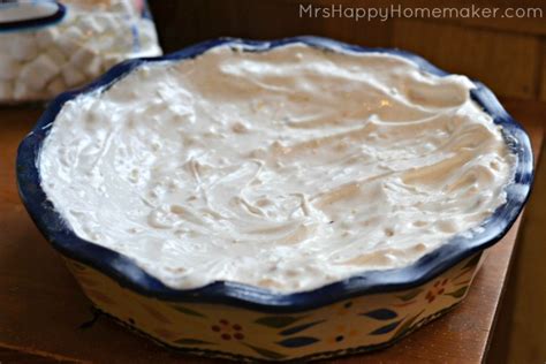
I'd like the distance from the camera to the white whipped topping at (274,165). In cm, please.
71.8 centimeters, roughly.
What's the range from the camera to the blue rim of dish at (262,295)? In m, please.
It's about 0.584 meters away.
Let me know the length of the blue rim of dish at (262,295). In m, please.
I'd put the blue rim of dish at (262,295) at 0.244 meters.
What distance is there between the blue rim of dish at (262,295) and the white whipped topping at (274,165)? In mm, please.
About 149 millimeters apart.
